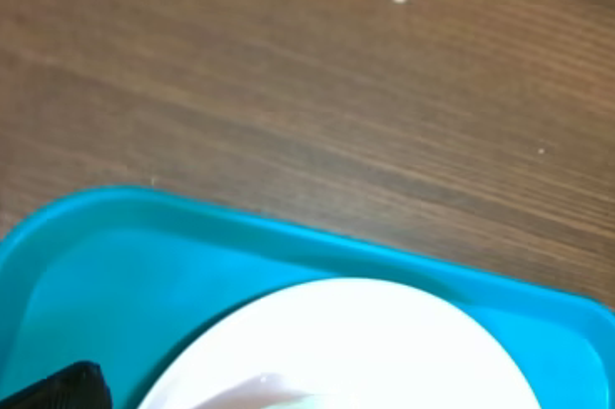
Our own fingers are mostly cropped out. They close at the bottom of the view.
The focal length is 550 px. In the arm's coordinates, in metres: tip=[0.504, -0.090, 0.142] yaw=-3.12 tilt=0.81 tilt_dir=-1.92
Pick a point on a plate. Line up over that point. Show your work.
Plate: pixel (358, 339)
Going straight down, the gripper lands at: (247, 371)
Gap right in the picture ≈ 0.044 m
Gap up in the picture ≈ 0.013 m
Picture right, in the arm's axes = (cos(yaw), sin(yaw)) = (cos(-3.12), sin(-3.12)) = (-1.000, -0.022)
Picture up, in the arm's axes = (-sin(yaw), cos(yaw)) = (0.022, -1.000)
Move = gap right · picture right + gap up · picture up = 0.044 · (-1.000, -0.022) + 0.013 · (0.022, -1.000) = (-0.044, -0.014) m
New position = tip + move = (0.504, -0.090) + (-0.044, -0.014) = (0.460, -0.104) m
Length of the move = √((-0.044)² + (-0.014)²) = 0.046 m
Lined up before the move (within 0.02 m)? 0.046 ≥ 0.02, so no
